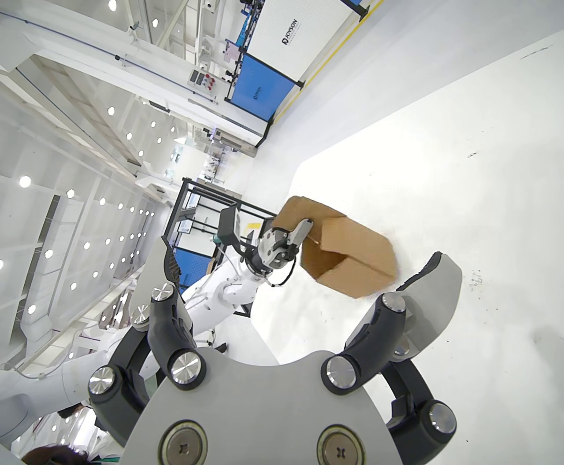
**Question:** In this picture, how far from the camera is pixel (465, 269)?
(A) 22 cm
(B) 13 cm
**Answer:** (A)

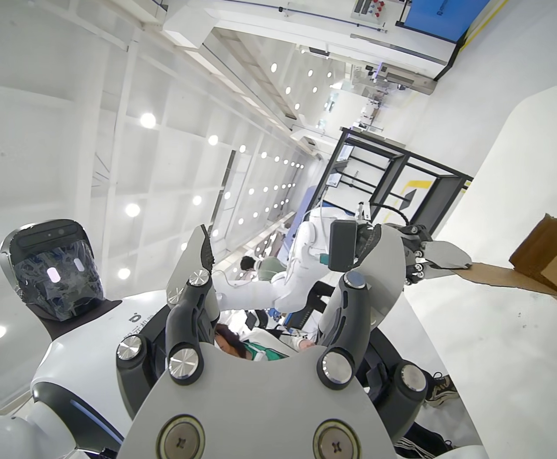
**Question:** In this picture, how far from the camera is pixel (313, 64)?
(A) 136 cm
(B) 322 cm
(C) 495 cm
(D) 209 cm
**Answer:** (C)

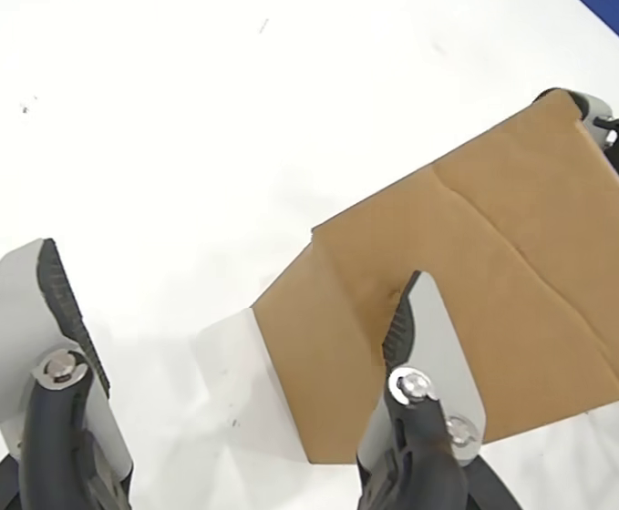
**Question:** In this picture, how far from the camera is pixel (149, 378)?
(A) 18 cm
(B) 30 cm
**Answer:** (A)

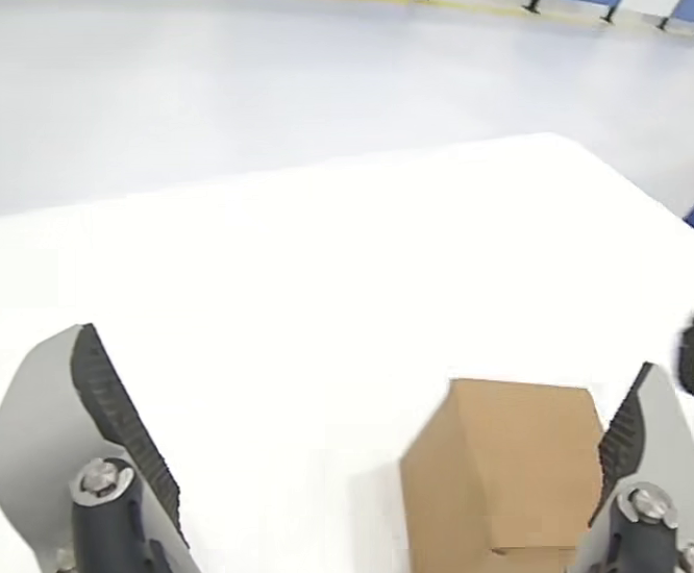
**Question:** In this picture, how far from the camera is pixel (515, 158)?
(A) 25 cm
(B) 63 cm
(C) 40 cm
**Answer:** (B)

